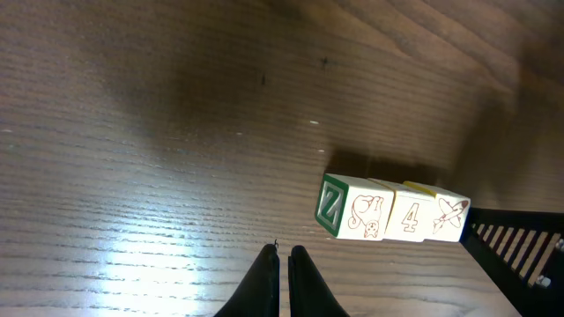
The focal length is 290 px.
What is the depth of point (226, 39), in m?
0.14
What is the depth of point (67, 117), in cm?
12.8
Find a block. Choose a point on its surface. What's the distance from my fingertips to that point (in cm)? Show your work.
Where the fingertips would meet: at (281, 260), depth ~ 9.5 cm
Block: at (355, 201), depth ~ 15.0 cm
Ahead = object depth - fingertip depth = 15.0 - 9.5 = 5.5 cm
Right of the fingertips ~ 3.8 cm
Down from the fingertips ~ -1.2 cm
Distance = sqrt(ahead**2 + right**2 + down**2) = sqrt(5.5**2 + 3.8**2 + (-1.2)**2) = 6.8 cm
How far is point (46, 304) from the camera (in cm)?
13.9
